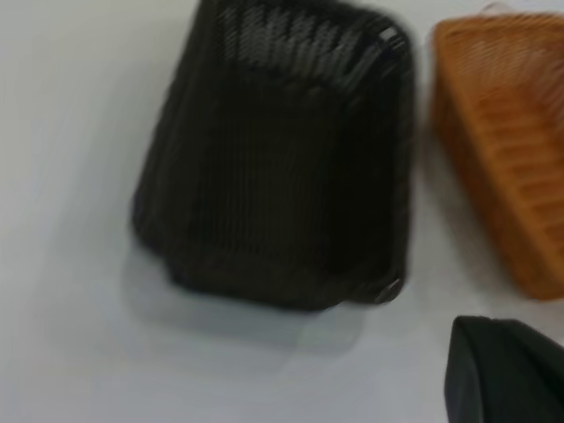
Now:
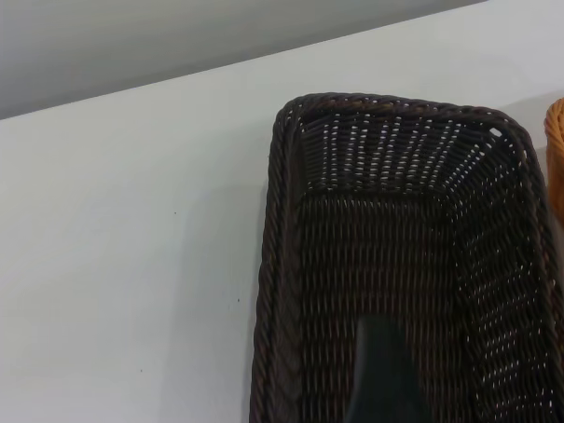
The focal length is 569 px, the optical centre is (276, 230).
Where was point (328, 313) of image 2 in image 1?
[229, 165]
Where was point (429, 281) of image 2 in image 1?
[319, 157]
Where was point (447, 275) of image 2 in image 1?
[334, 155]
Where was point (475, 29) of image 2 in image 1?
out of view
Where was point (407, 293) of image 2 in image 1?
[299, 161]
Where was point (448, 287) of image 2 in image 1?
[334, 163]
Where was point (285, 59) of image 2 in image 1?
out of view
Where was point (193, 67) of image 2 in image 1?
out of view
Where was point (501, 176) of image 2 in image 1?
[387, 72]
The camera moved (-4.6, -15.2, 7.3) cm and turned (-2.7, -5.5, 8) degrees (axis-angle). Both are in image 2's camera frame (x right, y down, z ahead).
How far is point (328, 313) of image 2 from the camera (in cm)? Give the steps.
Match in image 1: (229, 165)
Lens distortion: small
Corrected for the turn = (229, 165) rotated by (2.7, 5.5, -8) degrees = (273, 141)
Disparity in y = 141 - 313 = -172 px
Pixels from centre = 141 - 230 = -89 px
Depth = (focal length · move down - pixels from centre · move ahead) / disparity = (569 · (-15.2) - (-89) · 7.3) / (-172) = (-8648.8 - (-649.7)) / (-172) = -7999.1 / (-172) = 46.5 cm
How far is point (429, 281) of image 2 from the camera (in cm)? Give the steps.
Match in image 1: (319, 157)
Lens distortion: small
Corrected for the turn = (319, 157) rotated by (2.7, 5.5, -8) degrees = (362, 119)
Disparity in y = 119 - 281 = -162 px
Pixels from centre = 119 - 230 = -111 px
Depth = (focal length · move down - pixels from centre · move ahead) / disparity = (569 · (-15.2) - (-111) · 7.3) / (-162) = (-8648.8 - (-810.3)) / (-162) = -7838.5 / (-162) = 48.4 cm
